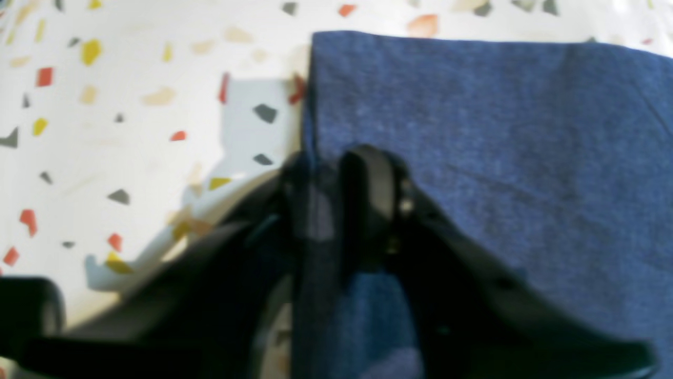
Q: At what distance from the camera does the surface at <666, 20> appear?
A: ~15.0 centimetres
